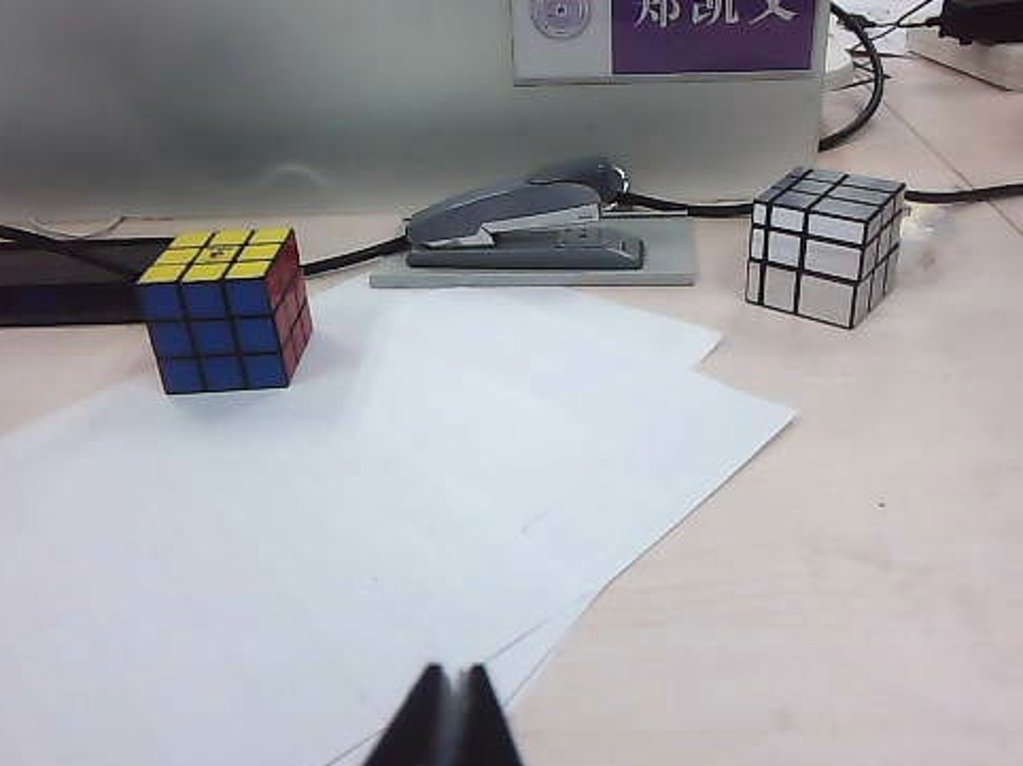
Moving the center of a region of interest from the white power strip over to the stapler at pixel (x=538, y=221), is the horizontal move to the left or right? left
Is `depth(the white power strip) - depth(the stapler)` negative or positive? positive
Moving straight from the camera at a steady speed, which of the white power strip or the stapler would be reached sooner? the stapler
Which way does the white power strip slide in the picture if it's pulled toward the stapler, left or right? left
